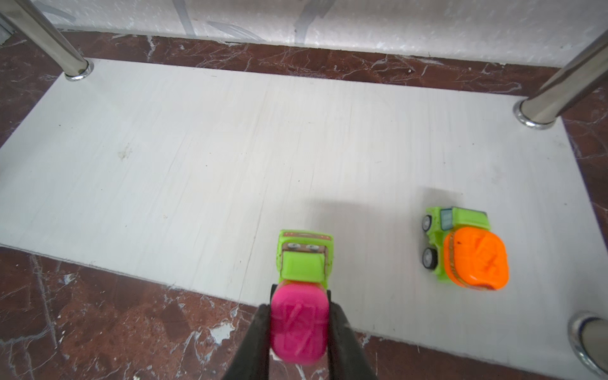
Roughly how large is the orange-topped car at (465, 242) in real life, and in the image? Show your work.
Real size ≈ 4.2 cm
Opposite edges: (465, 209), (465, 287)
Size in pixels = 287 - 209 = 78 px
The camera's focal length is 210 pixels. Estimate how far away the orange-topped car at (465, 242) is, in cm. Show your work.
Depth = focal length × real size / size in pixels = 210 × 4.2 / 78 = 11.3 cm
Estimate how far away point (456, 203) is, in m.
0.159
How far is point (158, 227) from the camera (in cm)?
16.6
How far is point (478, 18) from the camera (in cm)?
29.0
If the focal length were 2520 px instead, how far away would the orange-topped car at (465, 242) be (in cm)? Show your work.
Depth = focal length × real size / size in pixels = 2520 × 4.2 / 78 = 135.7 cm
